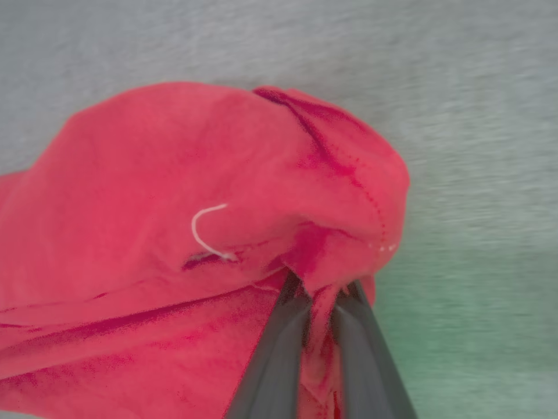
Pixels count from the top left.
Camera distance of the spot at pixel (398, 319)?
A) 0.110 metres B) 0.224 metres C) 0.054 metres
A
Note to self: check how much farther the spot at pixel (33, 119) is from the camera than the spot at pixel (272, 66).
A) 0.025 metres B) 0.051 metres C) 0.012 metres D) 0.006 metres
B
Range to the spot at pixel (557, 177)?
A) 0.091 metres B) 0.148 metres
A
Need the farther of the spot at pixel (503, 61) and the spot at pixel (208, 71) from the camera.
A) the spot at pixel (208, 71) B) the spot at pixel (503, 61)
A
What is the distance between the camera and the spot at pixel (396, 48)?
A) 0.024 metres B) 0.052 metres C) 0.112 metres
C
